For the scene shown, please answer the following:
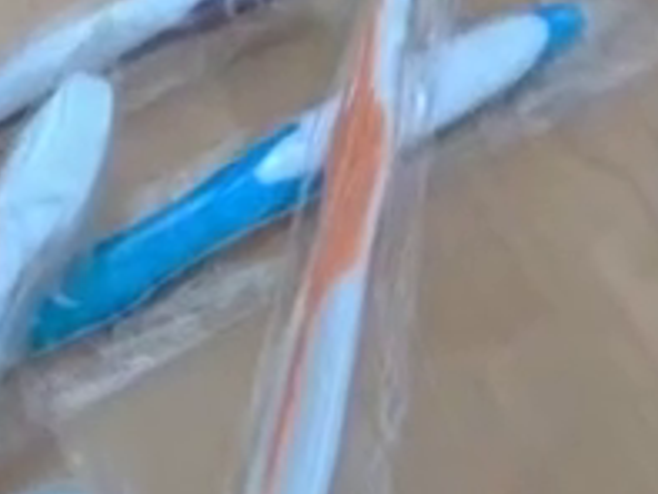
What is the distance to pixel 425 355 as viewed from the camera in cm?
17.6

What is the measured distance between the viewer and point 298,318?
0.17 m

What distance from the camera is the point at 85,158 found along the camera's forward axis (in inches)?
6.51

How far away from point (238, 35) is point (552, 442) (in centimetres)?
9.1

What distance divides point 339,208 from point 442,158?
0.03 meters

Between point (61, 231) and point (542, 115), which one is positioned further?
point (542, 115)

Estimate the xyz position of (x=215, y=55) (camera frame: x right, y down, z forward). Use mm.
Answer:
(-21, -34, 199)

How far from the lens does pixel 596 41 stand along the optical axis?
0.687 feet

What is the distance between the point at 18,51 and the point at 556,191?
0.10 metres

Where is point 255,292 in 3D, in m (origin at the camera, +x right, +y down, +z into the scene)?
(-0.013, 0.008, 0.178)

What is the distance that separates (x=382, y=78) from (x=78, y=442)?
78 millimetres

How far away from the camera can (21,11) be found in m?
0.20

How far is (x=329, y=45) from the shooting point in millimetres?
203

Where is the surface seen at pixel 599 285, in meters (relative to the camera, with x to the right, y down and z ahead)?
(0.044, 0.007, 0.185)

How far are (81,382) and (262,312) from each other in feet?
0.10

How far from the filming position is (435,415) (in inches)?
6.72

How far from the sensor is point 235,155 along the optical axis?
18.4 cm

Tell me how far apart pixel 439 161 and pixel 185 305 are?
5.2cm

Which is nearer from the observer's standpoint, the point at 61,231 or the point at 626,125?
the point at 61,231

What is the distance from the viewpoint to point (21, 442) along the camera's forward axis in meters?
0.16
